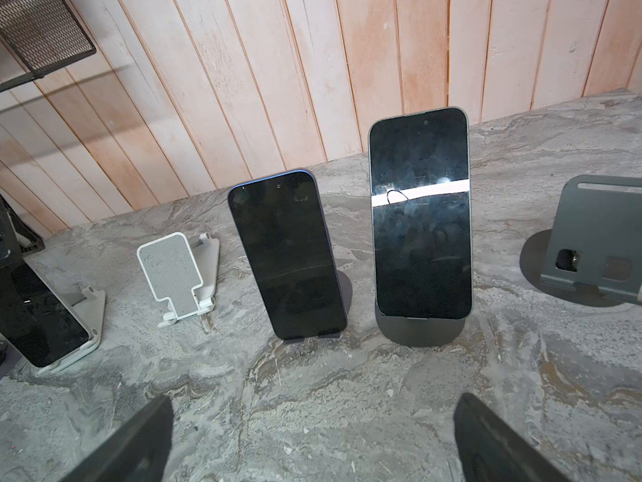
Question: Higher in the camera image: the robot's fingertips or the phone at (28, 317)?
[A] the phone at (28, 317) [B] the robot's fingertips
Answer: [A]

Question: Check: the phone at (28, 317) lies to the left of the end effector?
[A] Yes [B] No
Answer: [A]

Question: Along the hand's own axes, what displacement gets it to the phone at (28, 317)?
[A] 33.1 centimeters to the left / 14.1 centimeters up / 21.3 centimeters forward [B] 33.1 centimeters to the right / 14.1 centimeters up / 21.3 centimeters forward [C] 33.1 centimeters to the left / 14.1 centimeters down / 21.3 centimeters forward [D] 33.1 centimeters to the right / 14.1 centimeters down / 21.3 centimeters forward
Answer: [C]

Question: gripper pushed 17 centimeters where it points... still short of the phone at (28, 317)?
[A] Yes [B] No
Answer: [A]

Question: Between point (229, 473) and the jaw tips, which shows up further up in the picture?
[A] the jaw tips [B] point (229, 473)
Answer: [A]

